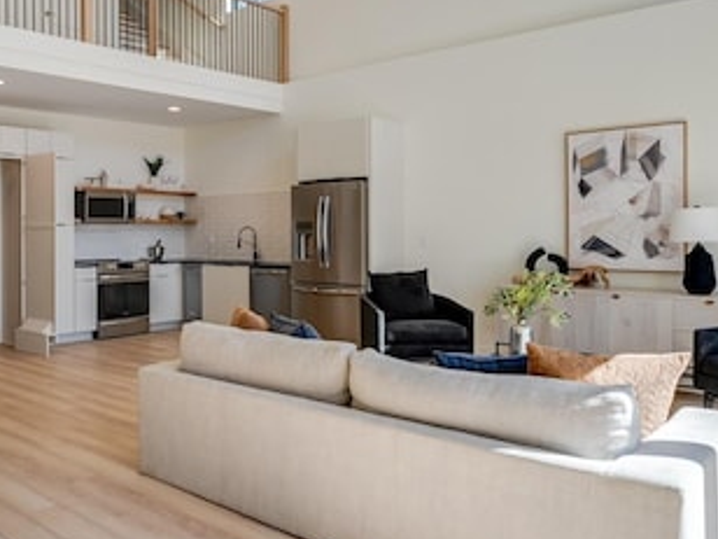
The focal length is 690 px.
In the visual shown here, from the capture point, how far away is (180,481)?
10.5ft

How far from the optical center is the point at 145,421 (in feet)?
10.9

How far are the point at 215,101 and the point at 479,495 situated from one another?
5692mm

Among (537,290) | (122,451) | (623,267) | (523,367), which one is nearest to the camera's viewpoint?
(523,367)

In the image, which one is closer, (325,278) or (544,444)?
(544,444)

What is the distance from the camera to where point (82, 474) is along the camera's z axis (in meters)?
3.29

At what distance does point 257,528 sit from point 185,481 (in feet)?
1.60

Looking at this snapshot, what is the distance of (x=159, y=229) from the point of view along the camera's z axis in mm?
8860

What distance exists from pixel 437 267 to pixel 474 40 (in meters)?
2.16

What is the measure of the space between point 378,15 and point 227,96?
1.80 metres

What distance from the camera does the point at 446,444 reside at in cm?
245

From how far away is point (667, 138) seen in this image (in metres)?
5.85

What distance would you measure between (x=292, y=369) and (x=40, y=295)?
16.0ft

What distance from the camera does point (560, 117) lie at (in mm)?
6272

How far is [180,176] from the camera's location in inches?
356

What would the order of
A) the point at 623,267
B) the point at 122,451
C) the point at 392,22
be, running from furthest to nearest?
the point at 392,22, the point at 623,267, the point at 122,451

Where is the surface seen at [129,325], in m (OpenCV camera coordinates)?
(-2.70, 0.66, 7.73)

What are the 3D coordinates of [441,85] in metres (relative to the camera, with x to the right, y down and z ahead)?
(0.73, -1.77, 6.85)

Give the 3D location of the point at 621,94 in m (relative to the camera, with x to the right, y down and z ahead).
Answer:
(1.99, -1.40, 6.02)

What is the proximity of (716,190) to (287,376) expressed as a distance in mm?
4124

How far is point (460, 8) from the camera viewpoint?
6.87m

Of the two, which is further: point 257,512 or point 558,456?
point 257,512

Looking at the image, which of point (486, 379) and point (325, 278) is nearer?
point (486, 379)
